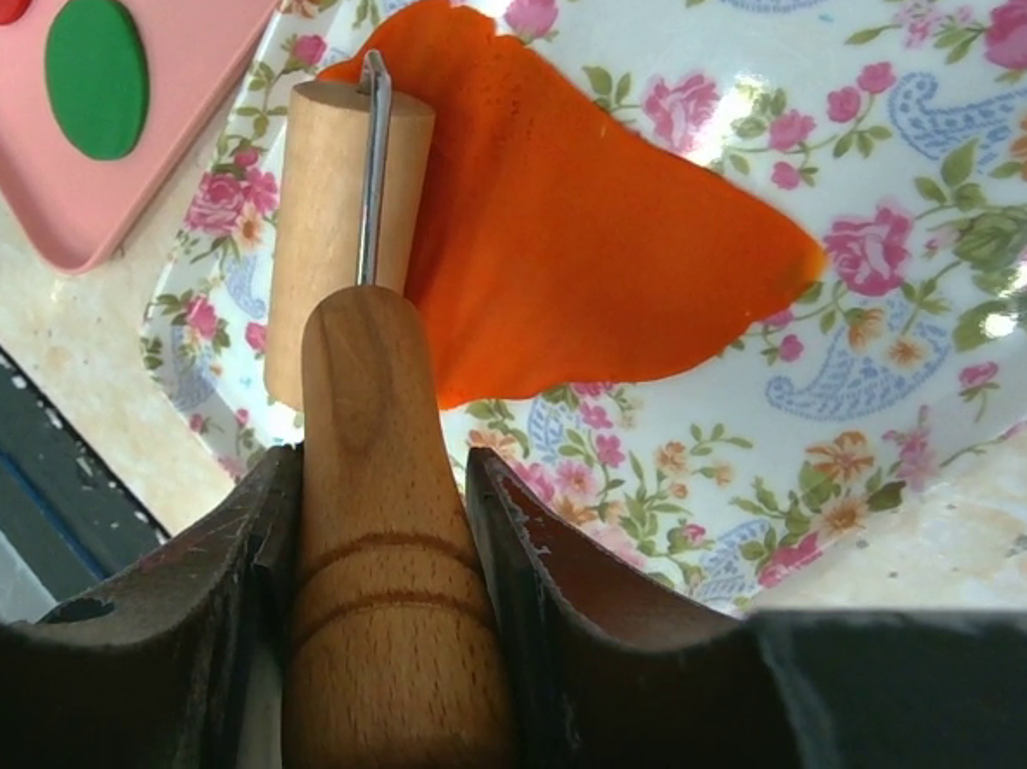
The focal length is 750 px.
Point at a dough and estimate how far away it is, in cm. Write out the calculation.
Location: (581, 234)
Edge pixels: (526, 45), (651, 380)
Apparent size = √((651 − 526)² + (380 − 45)²) = 358 px
Real size ≈ 9.6 cm
Distance = focal length × real size ÷ apparent size = 750 × 9.6 ÷ 358 = 20.1 cm
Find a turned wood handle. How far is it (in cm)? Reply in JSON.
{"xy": [381, 460], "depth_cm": 12.2}
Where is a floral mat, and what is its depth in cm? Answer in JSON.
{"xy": [996, 147], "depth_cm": 15.3}
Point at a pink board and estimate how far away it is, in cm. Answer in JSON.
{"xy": [201, 61], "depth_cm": 26.8}
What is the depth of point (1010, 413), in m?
0.165
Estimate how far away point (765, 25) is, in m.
0.168
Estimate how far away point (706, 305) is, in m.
0.192
